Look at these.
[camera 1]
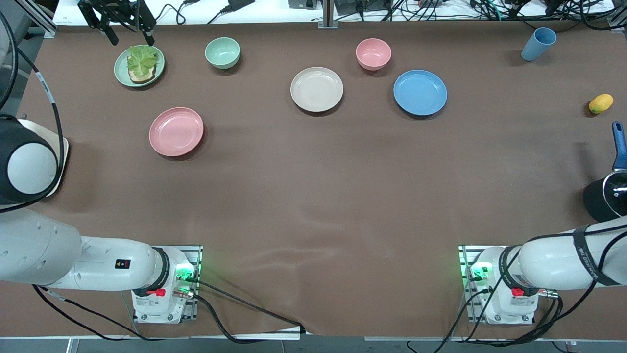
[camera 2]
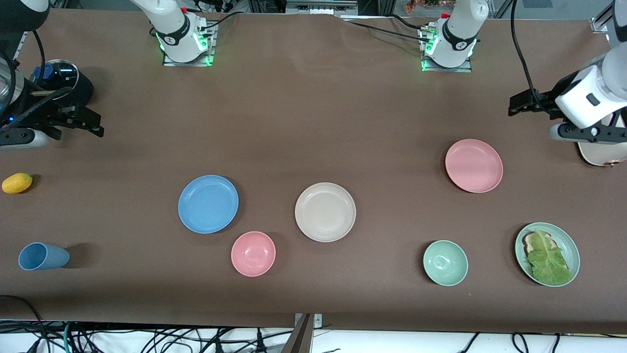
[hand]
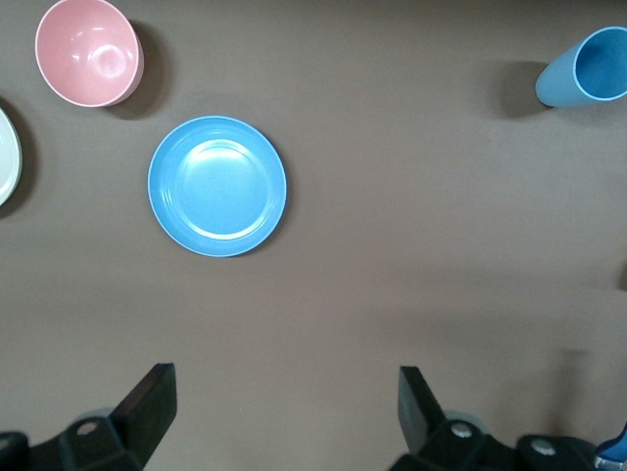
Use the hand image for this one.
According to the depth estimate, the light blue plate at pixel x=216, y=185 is 54.9 cm from the camera.
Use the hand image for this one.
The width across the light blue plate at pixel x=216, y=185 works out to 20.0 cm.
